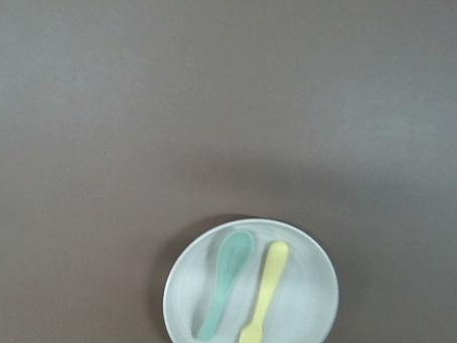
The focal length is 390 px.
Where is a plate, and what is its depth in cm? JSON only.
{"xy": [301, 316], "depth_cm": 47.7}
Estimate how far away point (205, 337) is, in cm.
47.6
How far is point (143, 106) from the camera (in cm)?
41.2
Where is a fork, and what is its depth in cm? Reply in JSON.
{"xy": [251, 334], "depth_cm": 47.5}
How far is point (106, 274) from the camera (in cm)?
45.9
